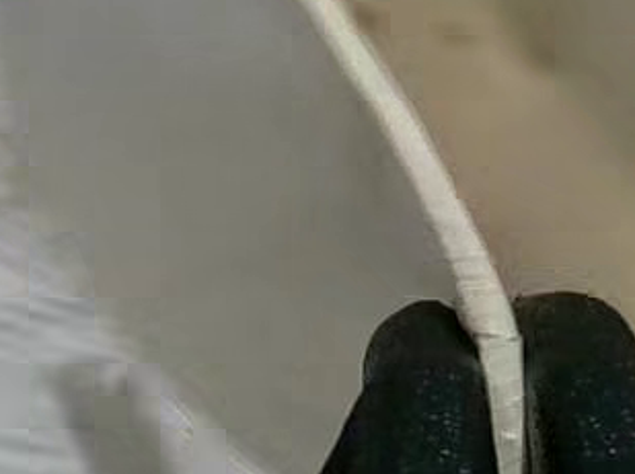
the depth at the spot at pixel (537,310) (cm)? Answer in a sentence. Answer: The spot at pixel (537,310) is at a depth of 8.0 cm.
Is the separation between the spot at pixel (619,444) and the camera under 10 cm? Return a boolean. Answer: true
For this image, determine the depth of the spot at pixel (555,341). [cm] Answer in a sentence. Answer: The distance from the camera to the spot at pixel (555,341) is 7.4 cm.
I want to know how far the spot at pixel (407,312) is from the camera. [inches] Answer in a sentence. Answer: The spot at pixel (407,312) lies at roughly 3.4 in from the camera.
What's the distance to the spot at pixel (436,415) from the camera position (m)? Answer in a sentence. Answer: The camera is separated from the spot at pixel (436,415) by 0.068 m.
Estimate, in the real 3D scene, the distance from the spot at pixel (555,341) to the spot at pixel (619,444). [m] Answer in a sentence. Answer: The spot at pixel (555,341) and the spot at pixel (619,444) sit about 0.014 m from each other.
